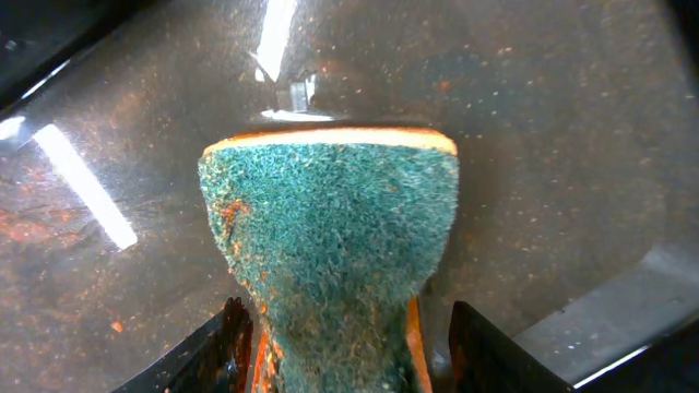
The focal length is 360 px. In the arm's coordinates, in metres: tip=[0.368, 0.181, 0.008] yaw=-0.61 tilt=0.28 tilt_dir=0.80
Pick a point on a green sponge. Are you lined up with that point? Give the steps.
Green sponge: pixel (327, 240)
Spot straight below the gripper: (346, 322)
Offset right in the image ~ -0.005 m
Offset up in the image ~ 0.027 m
Image right, in the arm's axes = (cos(yaw), sin(yaw)) = (cos(-0.61), sin(-0.61)) = (0.820, -0.573)
Image up, in the arm's axes = (-sin(yaw), cos(yaw)) = (0.573, 0.820)
Move = offset right * image right + offset up * image up = -0.005 * (0.820, -0.573) + 0.027 * (0.573, 0.820) = (0.011, 0.025) m
New position = tip + move = (0.368, 0.181) + (0.011, 0.025) = (0.379, 0.206) m
Length of the move = sqrt(0.011**2 + 0.025**2) = 0.027 m
Lined up (within 0.02 m)? 0.027 >= 0.02, so no
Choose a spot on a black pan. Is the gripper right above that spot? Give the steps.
Black pan: pixel (568, 130)
Spot straight below the gripper: (346, 322)
Offset right in the image ~ 0.067 m
Offset up in the image ~ 0.051 m
Image right, in the arm's axes = (cos(yaw), sin(yaw)) = (cos(-0.61), sin(-0.61)) = (0.820, -0.573)
Image up, in the arm's axes = (-sin(yaw), cos(yaw)) = (0.573, 0.820)
Move = offset right * image right + offset up * image up = 0.067 * (0.820, -0.573) + 0.051 * (0.573, 0.820) = (0.084, 0.003) m
New position = tip + move = (0.368, 0.181) + (0.084, 0.003) = (0.452, 0.184) m
Length of the move = sqrt(0.084**2 + 0.003**2) = 0.084 m
Lined up (within 0.02 m)? 0.084 >= 0.02, so no
